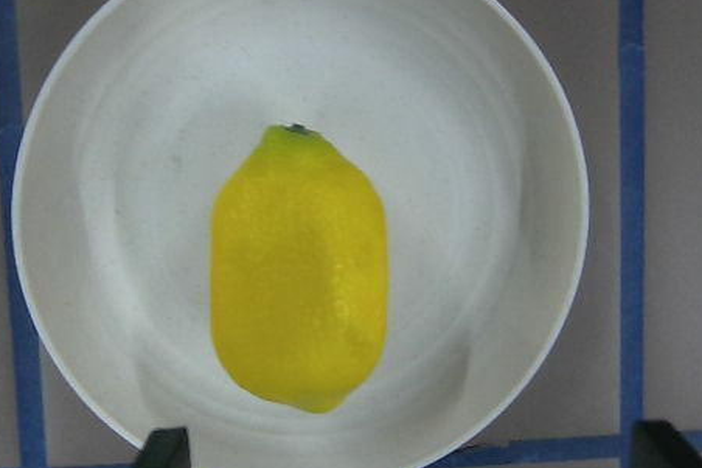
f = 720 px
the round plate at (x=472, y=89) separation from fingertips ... 14.3 centimetres
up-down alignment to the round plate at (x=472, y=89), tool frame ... 7.9 centimetres up
